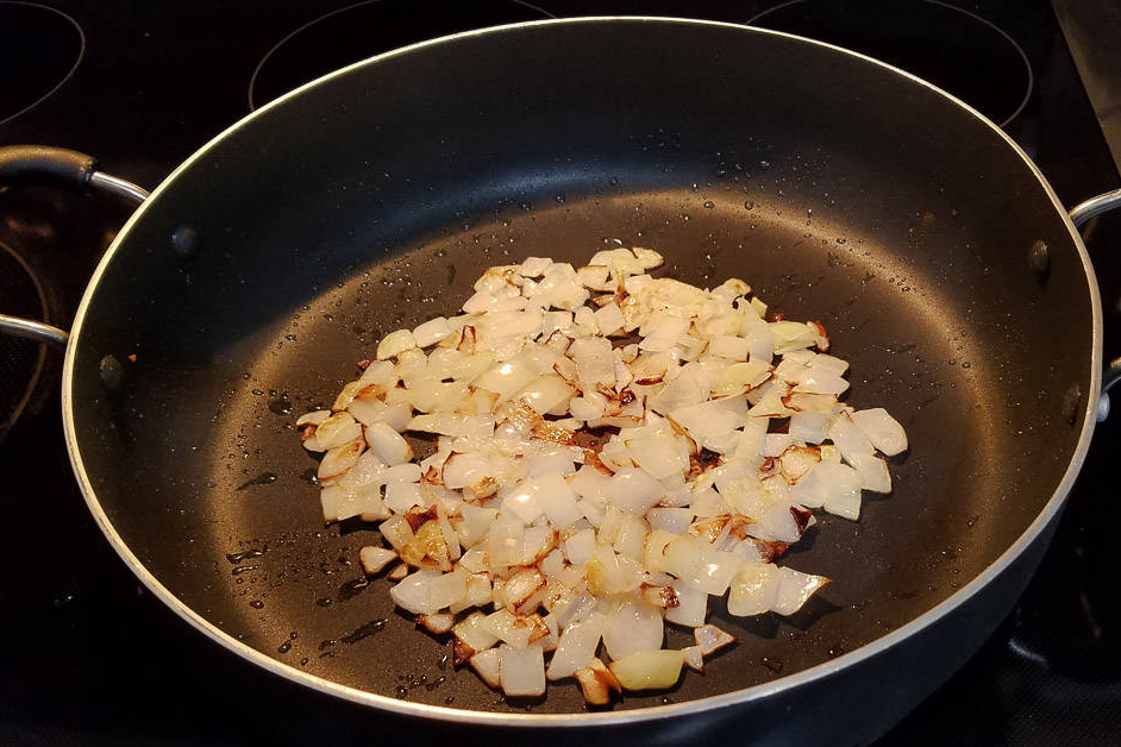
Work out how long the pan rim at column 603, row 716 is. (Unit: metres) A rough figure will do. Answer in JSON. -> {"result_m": 0.29}
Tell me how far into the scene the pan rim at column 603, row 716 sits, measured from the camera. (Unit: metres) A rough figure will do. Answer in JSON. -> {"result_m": 0.33}
